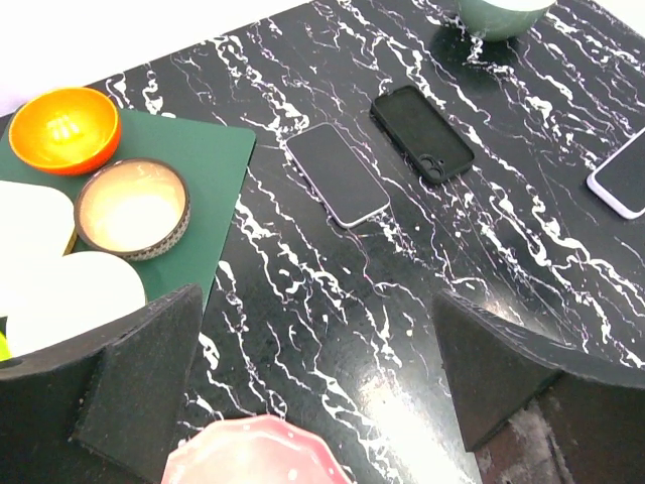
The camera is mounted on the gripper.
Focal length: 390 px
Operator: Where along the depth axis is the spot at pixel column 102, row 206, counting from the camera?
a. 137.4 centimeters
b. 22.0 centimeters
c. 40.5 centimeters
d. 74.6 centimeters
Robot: c.
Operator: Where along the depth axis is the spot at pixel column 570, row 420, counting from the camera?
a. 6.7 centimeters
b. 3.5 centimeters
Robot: a.
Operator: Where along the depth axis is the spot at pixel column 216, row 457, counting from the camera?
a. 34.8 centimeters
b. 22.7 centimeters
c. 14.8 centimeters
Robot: a.
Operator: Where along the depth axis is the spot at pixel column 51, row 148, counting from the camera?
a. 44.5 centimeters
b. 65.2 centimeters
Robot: a.
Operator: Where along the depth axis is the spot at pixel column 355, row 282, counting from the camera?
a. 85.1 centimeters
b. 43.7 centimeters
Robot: b.
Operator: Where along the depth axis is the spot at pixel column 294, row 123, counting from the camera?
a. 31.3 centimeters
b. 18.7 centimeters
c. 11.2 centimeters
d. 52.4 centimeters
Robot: d.
